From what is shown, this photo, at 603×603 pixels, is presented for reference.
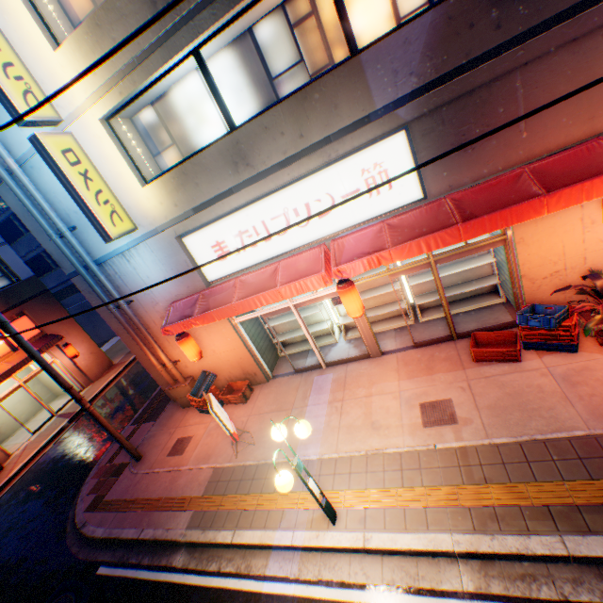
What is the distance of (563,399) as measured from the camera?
18.2 ft

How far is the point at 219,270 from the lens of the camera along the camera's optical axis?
8586mm

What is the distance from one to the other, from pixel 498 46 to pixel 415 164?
206 cm

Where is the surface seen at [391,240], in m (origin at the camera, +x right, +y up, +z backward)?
(1.84, 1.24, -6.18)

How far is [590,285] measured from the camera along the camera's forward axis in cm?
602

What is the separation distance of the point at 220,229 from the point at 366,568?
24.9 ft

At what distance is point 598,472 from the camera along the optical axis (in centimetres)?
444

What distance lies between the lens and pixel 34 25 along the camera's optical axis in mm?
6246

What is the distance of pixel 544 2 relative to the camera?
4.61 meters

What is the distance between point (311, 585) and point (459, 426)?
151 inches

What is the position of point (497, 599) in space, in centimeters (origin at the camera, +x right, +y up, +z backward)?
(258, -393, -397)

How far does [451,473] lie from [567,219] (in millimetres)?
5383

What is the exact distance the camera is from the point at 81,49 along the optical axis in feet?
20.6

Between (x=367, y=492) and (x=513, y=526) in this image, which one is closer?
(x=513, y=526)

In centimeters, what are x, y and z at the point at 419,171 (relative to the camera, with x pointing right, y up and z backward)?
(247, 271, -630)

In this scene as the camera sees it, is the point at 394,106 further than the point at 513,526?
Yes

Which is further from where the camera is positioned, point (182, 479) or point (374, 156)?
point (182, 479)

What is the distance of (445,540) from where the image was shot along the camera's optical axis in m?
4.55

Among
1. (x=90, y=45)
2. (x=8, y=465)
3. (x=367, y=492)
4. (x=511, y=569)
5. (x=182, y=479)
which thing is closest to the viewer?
(x=511, y=569)

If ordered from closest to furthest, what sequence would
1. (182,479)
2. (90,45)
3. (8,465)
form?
1. (90,45)
2. (182,479)
3. (8,465)

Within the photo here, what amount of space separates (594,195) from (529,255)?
1.73 meters

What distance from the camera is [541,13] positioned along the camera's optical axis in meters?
4.68

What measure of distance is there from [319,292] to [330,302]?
7.19ft
